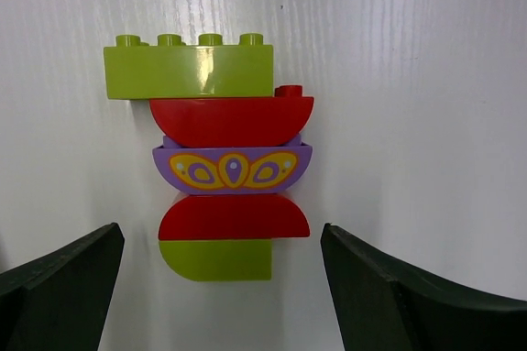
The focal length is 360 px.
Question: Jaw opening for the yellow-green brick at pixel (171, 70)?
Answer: Roughly 1.9 cm

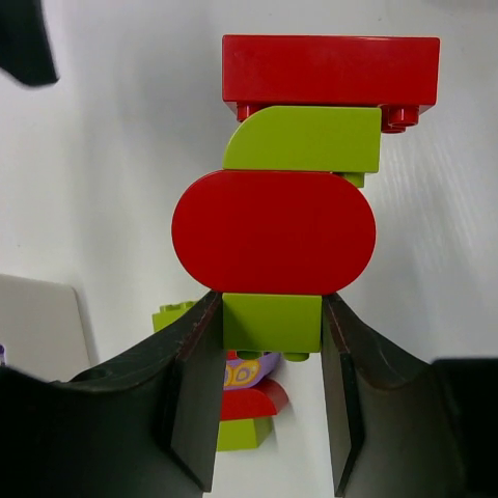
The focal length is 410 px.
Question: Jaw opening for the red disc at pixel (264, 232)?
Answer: Roughly 3.8 cm

